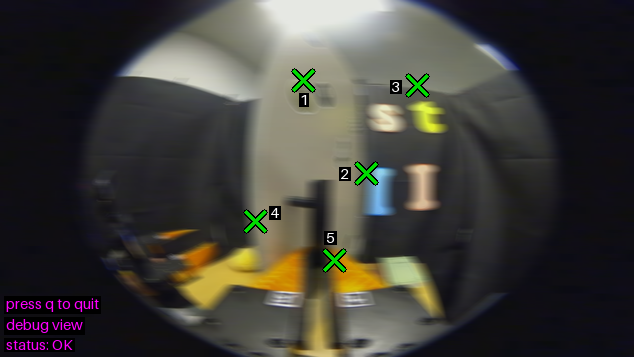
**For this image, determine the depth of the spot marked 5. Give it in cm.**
11.2cm

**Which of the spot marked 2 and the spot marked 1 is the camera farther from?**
The spot marked 2

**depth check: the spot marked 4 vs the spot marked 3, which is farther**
The spot marked 3

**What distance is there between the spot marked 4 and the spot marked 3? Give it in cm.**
135.7cm

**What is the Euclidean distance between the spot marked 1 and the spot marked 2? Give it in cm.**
30.7cm

